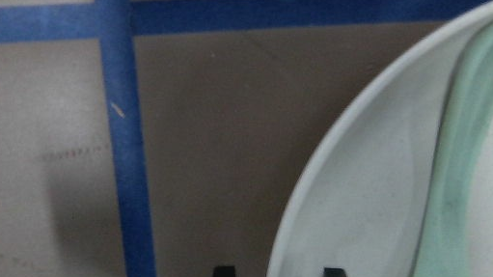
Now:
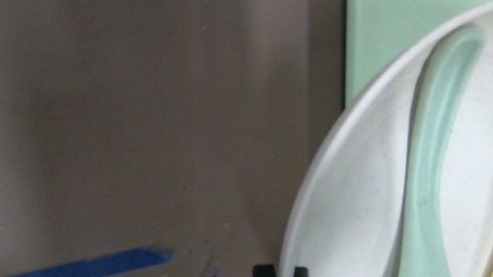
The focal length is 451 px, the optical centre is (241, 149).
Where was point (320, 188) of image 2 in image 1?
moved
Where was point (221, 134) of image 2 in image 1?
out of view
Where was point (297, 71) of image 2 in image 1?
out of view
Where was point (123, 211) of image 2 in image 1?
out of view
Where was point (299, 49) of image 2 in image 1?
out of view
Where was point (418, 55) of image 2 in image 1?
moved
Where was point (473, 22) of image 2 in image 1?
moved
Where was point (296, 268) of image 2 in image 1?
on the gripper
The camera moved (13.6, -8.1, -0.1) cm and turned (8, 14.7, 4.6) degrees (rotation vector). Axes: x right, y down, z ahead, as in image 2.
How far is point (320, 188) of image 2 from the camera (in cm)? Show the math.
Same point in image 1: it moved, so can't triangulate
Estimated depth ≈ 16.4 cm
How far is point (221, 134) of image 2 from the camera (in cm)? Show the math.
Same point in image 1: out of view, so can't triangulate
Estimated depth ≈ 21.9 cm
